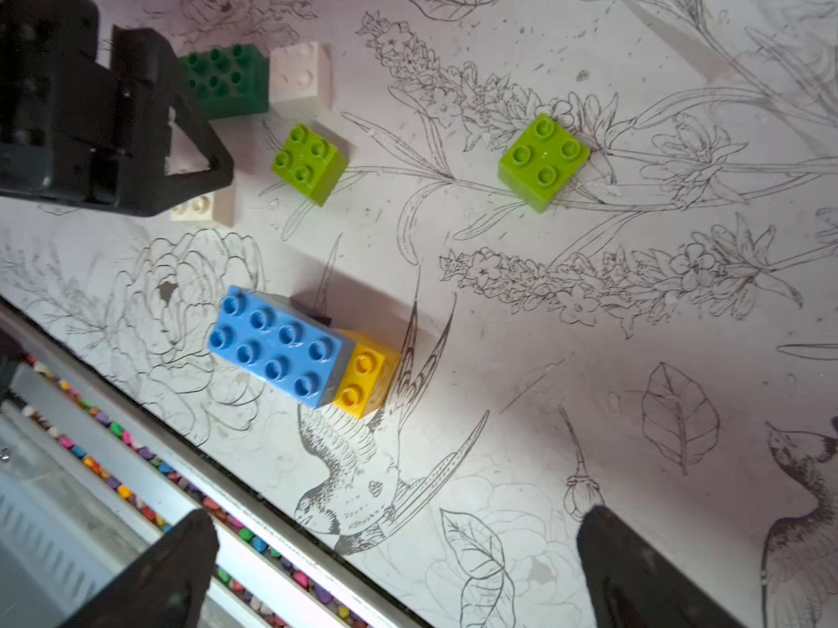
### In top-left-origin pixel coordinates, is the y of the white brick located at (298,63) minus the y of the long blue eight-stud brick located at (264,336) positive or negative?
negative

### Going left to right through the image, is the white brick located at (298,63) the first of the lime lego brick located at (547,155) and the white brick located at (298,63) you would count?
yes

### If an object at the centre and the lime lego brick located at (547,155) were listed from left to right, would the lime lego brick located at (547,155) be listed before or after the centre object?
after

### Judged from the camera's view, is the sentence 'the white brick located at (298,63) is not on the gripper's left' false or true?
false

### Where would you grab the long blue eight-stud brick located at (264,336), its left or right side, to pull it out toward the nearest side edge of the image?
left

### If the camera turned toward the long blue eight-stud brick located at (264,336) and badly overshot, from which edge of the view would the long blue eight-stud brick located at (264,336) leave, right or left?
right

